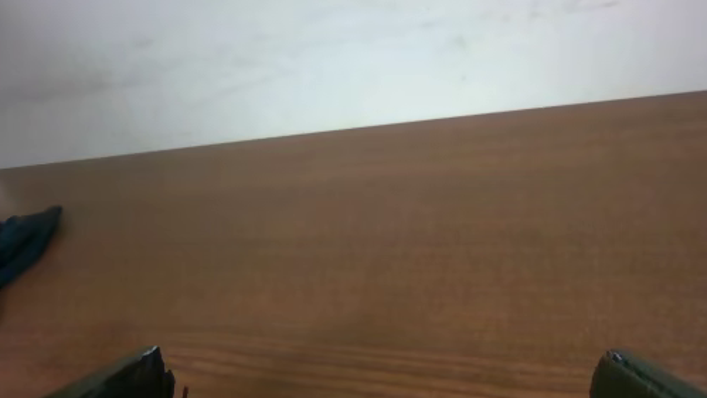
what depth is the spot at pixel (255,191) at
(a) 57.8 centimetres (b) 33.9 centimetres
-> a
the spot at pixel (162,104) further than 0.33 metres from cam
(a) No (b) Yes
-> b
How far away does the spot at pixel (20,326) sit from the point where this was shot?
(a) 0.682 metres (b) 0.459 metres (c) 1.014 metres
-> b
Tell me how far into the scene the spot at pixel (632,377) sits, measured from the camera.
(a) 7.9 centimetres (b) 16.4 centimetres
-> a
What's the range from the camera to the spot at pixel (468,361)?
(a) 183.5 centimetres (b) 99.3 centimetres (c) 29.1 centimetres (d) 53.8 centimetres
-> c
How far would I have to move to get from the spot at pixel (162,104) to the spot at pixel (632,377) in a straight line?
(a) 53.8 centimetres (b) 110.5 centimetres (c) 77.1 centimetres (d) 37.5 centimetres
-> c
